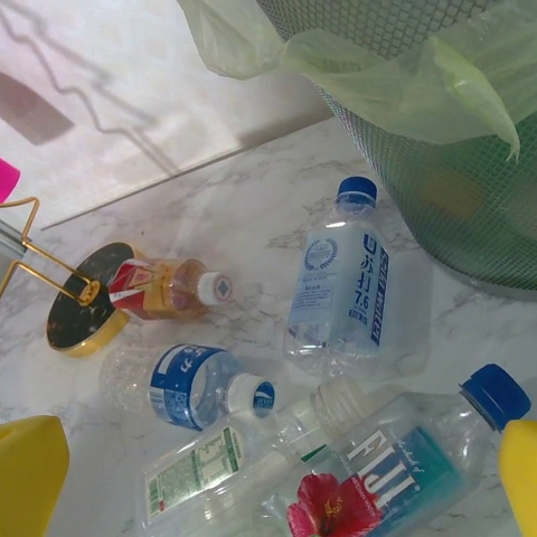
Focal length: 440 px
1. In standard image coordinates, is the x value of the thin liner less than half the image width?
no
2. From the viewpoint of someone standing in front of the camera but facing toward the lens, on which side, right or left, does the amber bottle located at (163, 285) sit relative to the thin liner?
right
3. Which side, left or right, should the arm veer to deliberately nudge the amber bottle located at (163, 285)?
left
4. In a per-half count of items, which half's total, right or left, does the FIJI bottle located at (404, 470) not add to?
left
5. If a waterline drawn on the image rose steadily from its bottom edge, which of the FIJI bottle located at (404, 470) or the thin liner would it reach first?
the FIJI bottle
